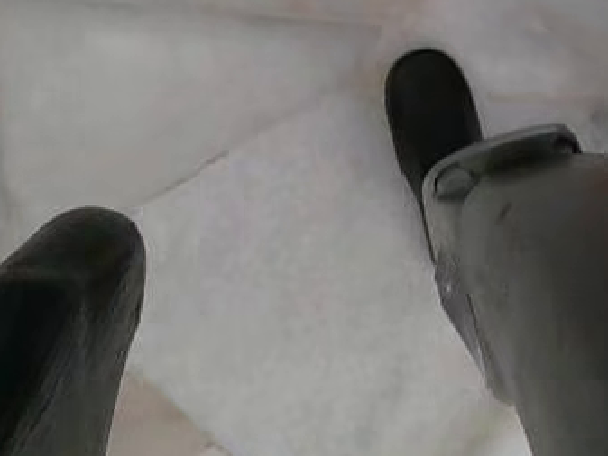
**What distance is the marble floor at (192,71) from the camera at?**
It's roughly 603mm from the lens.

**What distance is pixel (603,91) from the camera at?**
It's roughly 590mm from the lens.

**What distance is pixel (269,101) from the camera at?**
It's roughly 606mm from the lens.

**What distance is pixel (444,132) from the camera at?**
It's roughly 564mm from the lens.

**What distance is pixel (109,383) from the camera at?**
It's roughly 93mm from the lens.

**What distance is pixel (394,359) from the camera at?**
It's roughly 648mm from the lens.

